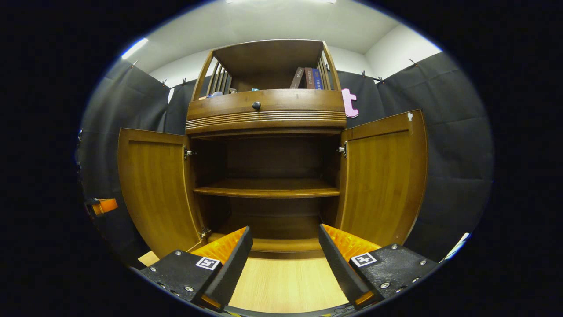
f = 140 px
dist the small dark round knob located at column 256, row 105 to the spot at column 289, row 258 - 74.1 cm.
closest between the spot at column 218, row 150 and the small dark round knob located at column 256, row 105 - The small dark round knob located at column 256, row 105.
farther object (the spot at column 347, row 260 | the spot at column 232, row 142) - The spot at column 232, row 142.
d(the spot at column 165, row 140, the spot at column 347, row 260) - 54.2 cm.
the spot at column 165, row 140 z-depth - 34.6 cm.
